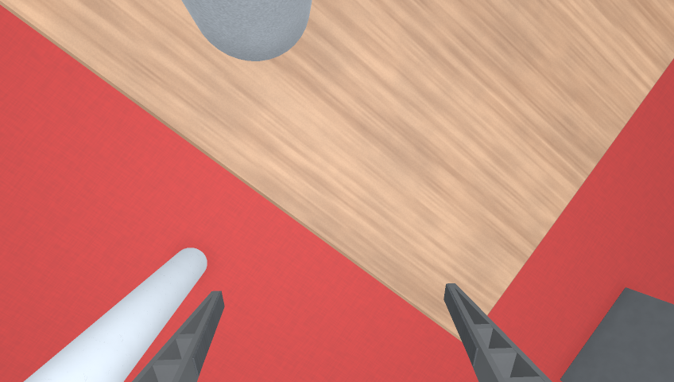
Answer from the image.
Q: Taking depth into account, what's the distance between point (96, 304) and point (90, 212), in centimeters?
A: I get 25.3 centimeters.
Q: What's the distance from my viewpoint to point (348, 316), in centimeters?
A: Its depth is about 104.7 centimeters.
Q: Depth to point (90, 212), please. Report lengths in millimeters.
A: 912 millimeters or so.
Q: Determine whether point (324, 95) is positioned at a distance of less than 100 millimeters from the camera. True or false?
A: false
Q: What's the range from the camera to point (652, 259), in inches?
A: I'd estimate 47.5 inches.
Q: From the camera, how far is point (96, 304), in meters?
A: Roughly 0.932 meters.
